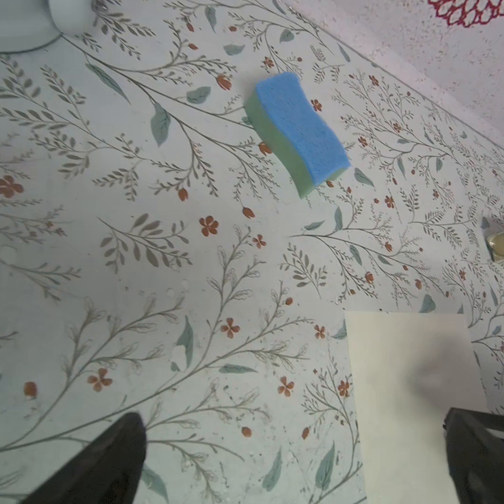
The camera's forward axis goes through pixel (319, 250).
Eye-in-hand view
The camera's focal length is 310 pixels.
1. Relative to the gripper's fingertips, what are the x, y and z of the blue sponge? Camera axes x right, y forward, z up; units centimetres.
(-0.3, 20.5, 16.0)
